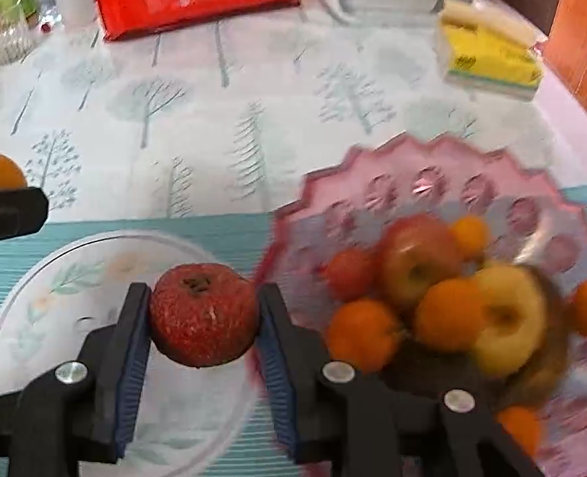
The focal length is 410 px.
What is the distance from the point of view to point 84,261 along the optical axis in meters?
0.29

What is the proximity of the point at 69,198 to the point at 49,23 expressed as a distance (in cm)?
42.8

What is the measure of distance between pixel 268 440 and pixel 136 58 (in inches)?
18.31

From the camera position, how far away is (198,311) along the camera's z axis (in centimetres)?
10.3

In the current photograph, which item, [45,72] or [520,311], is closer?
[520,311]

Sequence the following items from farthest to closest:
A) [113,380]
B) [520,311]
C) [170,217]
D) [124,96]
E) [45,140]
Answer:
[124,96], [45,140], [170,217], [520,311], [113,380]

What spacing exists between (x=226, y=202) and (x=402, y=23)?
0.42 meters

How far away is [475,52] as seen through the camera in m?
0.43

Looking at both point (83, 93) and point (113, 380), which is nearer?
point (113, 380)

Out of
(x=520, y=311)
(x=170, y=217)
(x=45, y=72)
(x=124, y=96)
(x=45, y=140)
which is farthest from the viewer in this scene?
(x=45, y=72)

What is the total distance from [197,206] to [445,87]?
336mm

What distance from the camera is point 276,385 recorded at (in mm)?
90

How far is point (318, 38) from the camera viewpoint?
1.662ft

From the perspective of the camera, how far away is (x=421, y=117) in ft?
1.38

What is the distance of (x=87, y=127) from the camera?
383 mm

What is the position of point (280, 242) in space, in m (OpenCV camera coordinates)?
(-0.008, 0.002, 0.237)

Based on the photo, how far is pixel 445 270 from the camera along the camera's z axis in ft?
0.79

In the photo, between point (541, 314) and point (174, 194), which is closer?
point (541, 314)

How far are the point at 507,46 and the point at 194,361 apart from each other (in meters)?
0.52

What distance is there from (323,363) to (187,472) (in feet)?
0.61

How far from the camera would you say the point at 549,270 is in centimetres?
27.5

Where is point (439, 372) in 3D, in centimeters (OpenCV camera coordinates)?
(8.2, 7.3, 20.7)

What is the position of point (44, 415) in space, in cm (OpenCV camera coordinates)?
(-4.2, 3.3, 5.8)
